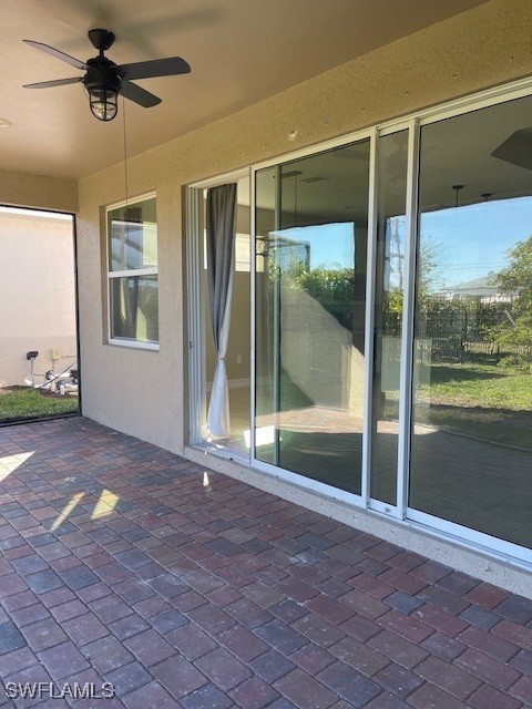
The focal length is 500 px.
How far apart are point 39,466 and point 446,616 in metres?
3.28

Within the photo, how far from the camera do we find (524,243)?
2.31 metres

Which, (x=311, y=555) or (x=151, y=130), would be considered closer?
(x=311, y=555)

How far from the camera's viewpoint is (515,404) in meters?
2.47

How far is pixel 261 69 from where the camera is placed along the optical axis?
2861 millimetres

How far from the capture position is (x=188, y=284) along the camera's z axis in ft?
14.0

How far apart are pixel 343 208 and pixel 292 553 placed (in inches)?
78.2

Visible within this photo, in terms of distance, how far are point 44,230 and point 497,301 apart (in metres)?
6.37

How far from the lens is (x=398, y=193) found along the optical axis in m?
2.71

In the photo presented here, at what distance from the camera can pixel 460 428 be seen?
2648mm

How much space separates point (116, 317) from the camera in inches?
213

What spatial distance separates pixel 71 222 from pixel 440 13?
4822mm

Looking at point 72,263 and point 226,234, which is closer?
point 226,234

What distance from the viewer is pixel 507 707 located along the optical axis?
1647mm

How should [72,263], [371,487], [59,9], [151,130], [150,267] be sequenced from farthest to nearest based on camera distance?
[72,263] > [150,267] > [151,130] > [371,487] > [59,9]

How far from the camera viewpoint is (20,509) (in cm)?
325

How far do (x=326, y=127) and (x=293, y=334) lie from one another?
130 cm

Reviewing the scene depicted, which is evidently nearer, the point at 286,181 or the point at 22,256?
the point at 286,181

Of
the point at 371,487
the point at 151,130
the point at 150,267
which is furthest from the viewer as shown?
the point at 150,267

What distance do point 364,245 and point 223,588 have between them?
1.97m

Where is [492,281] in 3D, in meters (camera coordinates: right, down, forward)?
(1.10, -0.35, 2.43)

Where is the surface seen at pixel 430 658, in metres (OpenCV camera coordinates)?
(0.62, 1.15, 1.89)

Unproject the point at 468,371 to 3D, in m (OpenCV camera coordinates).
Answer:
(1.04, 0.09, 2.58)
